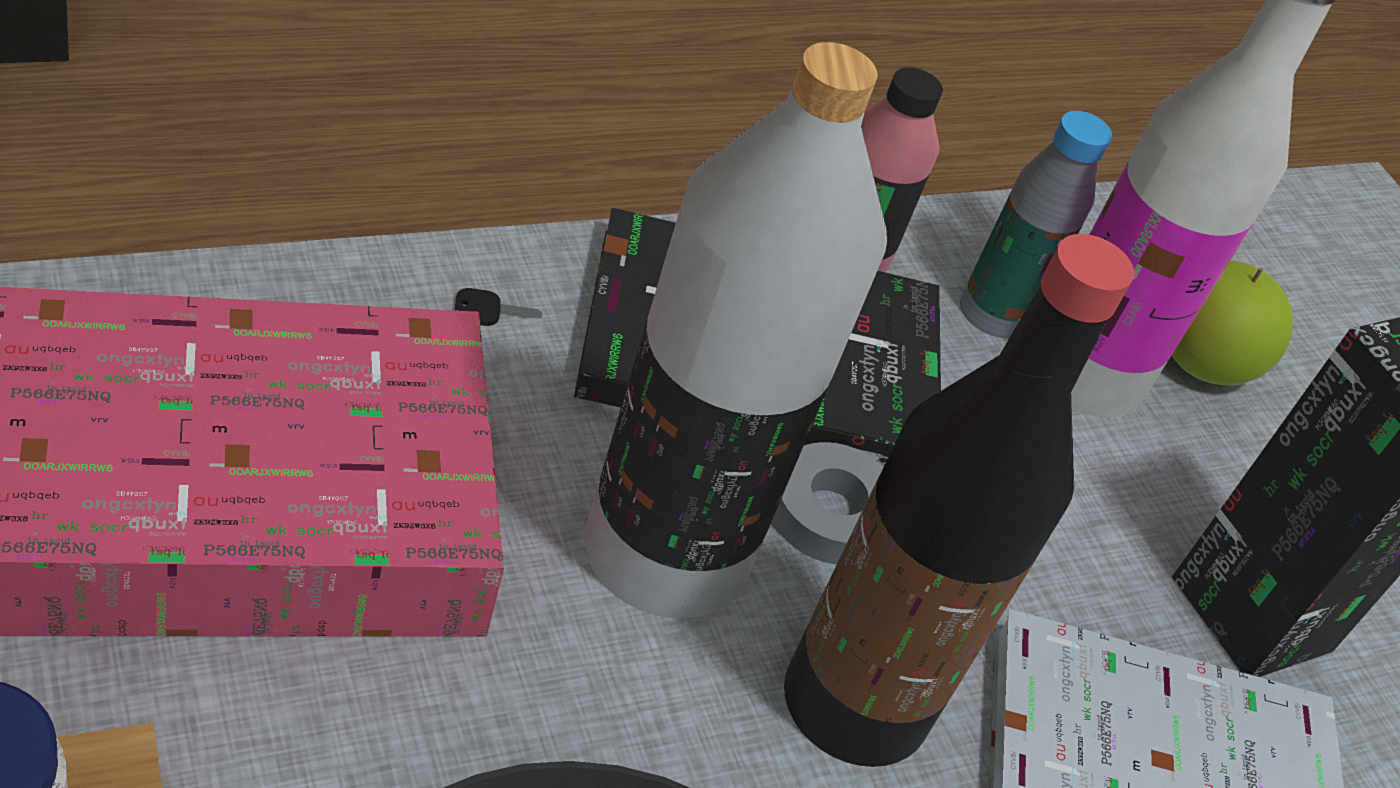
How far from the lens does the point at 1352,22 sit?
282.4 centimetres

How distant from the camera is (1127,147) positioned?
2.428 meters

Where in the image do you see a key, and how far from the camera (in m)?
[490, 306], 0.973 m

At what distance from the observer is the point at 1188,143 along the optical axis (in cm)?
90.2

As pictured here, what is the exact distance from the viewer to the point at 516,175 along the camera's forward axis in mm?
2085

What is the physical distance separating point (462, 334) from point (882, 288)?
0.282 meters

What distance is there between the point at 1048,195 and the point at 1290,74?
0.155m

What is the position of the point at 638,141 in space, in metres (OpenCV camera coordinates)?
(-0.078, -0.320, 2.184)

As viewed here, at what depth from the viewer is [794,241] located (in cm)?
68.8

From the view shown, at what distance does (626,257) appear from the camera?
1.002m

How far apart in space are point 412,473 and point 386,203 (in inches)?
48.73

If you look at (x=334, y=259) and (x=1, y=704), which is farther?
(x=334, y=259)

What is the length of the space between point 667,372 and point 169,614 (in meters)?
0.250

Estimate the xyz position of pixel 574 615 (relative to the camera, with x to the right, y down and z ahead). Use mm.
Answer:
(-62, 109, 847)

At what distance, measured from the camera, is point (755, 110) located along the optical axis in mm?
2285

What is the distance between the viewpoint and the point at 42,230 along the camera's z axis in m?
1.846

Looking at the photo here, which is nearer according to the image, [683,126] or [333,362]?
[333,362]
